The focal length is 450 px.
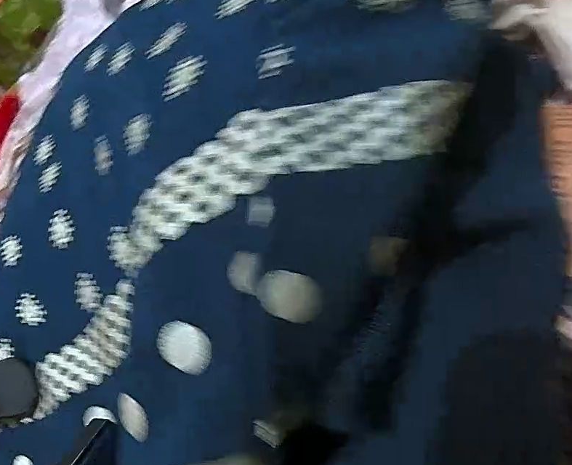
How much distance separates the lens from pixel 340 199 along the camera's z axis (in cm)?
8.1

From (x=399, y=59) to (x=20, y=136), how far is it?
1.759 feet

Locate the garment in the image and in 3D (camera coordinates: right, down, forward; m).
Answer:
(278, 251), at (-0.001, 0.003, 0.079)

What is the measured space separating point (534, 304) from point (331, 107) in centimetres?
6.0

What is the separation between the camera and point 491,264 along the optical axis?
0.092 meters

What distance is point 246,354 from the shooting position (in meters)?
0.075

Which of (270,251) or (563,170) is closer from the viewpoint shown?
(270,251)

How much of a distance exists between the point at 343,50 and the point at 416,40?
16mm

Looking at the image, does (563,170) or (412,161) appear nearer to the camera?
(412,161)

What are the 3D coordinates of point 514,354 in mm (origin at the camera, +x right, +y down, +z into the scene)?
(48, 24, 82)

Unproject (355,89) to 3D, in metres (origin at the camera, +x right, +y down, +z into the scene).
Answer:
(0.014, -0.029, 0.086)

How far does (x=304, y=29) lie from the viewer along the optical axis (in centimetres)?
9.1

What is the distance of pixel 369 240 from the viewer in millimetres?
80

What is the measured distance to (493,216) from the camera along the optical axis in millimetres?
96

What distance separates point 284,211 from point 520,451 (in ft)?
0.221

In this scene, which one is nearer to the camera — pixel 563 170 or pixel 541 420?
pixel 541 420

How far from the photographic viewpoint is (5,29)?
1185mm

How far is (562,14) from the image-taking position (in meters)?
0.123
